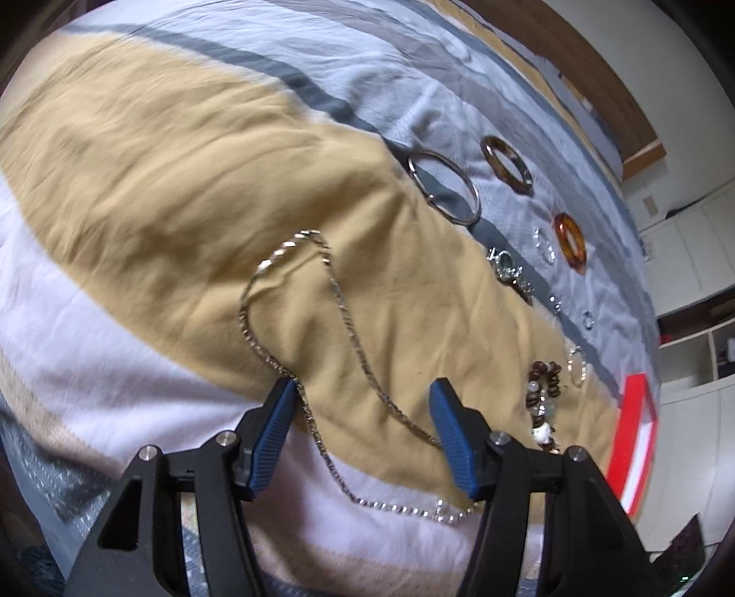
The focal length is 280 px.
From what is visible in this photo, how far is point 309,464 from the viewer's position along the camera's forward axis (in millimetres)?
100

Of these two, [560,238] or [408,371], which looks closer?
[408,371]

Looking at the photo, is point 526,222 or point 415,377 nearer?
point 415,377

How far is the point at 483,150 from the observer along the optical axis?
0.752ft

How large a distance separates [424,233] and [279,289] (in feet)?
0.28

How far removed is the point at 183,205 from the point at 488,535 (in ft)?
0.50

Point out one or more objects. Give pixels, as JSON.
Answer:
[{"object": "long silver chain necklace", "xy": [344, 311]}, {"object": "thin metal bangle", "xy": [443, 188]}]

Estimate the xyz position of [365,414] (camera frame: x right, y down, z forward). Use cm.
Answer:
(0.1, 4.5, 11.4)

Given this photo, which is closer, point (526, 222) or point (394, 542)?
point (394, 542)

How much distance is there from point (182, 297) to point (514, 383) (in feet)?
0.60

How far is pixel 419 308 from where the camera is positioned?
139 millimetres

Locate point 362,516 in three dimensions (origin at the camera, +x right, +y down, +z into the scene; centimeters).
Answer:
(-0.1, 8.8, 9.6)

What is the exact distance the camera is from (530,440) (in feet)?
0.49

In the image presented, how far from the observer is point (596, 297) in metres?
0.28

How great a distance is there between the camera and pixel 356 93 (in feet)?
0.56

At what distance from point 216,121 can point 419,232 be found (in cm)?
13.4

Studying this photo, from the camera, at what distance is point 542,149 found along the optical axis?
347 millimetres

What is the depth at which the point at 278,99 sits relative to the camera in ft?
0.45
